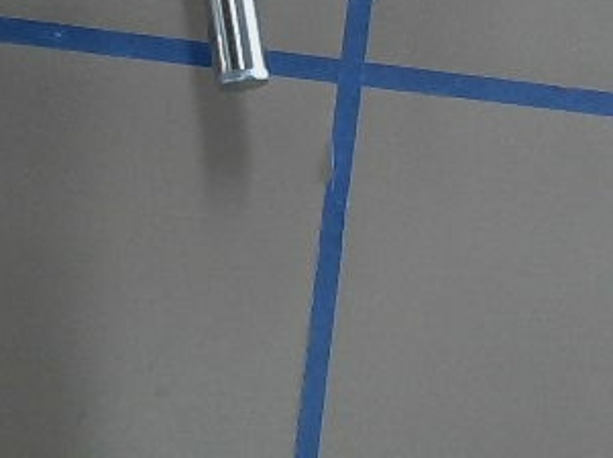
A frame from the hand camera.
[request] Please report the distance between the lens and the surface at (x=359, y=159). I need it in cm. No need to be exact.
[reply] About 39 centimetres.
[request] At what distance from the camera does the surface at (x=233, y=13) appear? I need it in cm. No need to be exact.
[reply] About 32 centimetres.
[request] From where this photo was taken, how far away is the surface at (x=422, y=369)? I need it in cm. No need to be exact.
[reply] About 39 centimetres.
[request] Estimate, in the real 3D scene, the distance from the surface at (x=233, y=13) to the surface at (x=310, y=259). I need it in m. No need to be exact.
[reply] About 0.11 metres.
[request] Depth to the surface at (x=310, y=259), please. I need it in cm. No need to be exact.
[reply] About 39 centimetres.
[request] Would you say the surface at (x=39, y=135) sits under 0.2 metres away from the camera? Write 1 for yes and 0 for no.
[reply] 0
